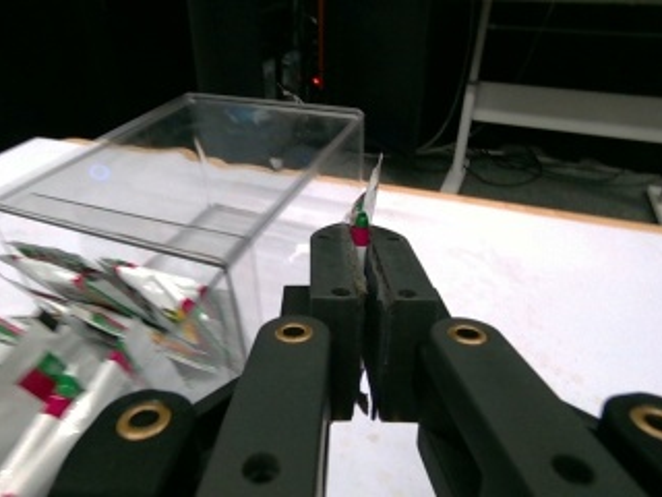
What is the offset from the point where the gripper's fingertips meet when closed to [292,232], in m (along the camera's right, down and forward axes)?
(-0.027, -0.015, 0.140)

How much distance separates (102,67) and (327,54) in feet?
3.048

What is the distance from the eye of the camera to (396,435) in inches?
9.62

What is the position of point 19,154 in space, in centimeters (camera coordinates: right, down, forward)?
(-39.5, -11.9, 55.4)

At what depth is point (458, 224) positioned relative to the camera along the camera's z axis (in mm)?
409

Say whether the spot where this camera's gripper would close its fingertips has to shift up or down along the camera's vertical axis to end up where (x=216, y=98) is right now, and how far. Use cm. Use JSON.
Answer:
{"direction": "up", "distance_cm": 12.9}

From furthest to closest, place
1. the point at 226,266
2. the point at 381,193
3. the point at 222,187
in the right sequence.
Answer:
1. the point at 381,193
2. the point at 222,187
3. the point at 226,266

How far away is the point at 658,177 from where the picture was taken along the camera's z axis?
194.1 centimetres

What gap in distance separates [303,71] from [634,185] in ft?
4.903

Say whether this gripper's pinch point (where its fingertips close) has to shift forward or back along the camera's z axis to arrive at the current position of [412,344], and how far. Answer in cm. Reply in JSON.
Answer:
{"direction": "back", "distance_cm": 3.4}

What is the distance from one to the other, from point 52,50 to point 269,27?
2.517ft

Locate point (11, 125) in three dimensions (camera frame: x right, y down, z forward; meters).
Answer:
(-0.785, -0.303, 1.073)

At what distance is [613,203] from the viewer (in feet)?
5.868

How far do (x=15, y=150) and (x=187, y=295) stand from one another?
0.506m

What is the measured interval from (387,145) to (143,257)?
1.694 m

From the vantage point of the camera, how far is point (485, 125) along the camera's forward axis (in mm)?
2148

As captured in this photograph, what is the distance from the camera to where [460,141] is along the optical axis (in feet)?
5.889

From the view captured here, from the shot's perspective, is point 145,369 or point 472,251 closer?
point 145,369

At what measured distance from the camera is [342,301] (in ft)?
0.257

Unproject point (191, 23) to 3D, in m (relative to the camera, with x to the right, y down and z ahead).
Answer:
(-0.463, -0.745, 1.470)

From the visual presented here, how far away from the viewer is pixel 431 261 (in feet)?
1.202

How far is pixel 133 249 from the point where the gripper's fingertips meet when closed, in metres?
0.143

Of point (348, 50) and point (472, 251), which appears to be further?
point (348, 50)

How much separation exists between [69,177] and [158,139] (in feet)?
0.278

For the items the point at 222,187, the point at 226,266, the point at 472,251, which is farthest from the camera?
the point at 222,187

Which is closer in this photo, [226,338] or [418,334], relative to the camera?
[418,334]

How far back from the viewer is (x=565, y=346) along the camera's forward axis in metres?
0.294
